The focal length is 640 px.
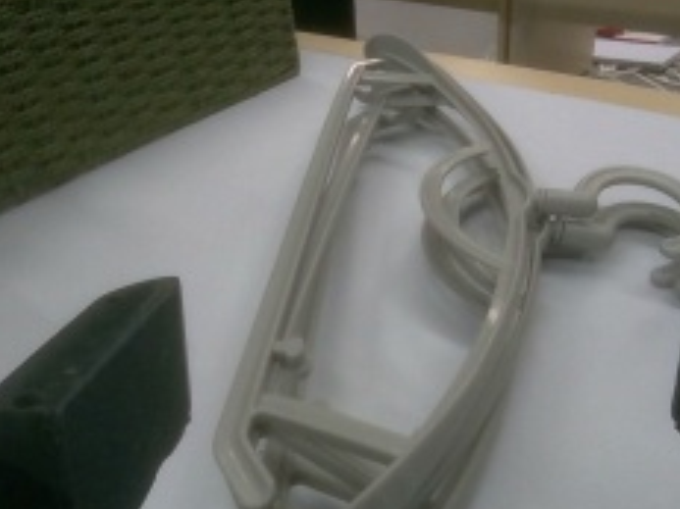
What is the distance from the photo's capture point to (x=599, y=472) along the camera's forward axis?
8.17 inches

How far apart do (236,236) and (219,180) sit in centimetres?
7.0

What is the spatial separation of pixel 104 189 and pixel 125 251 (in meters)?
0.08

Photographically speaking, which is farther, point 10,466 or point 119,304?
point 119,304

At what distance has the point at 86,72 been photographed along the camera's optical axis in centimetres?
41.6

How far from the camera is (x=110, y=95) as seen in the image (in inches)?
17.04

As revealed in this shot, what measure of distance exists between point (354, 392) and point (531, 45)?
183.8cm

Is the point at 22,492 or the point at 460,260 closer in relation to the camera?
the point at 22,492

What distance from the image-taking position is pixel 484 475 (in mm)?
213

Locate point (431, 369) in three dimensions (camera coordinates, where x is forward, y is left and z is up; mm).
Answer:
(255, -37, -46)

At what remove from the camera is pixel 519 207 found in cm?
31.4

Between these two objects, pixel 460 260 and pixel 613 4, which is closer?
pixel 460 260

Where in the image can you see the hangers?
(413, 328)

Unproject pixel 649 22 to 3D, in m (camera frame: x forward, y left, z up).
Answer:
(1.595, -0.786, 0.592)

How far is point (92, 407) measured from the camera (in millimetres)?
72

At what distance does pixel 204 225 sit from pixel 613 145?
253 mm

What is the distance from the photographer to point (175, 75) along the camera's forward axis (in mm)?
465

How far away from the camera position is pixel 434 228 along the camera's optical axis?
30.4cm
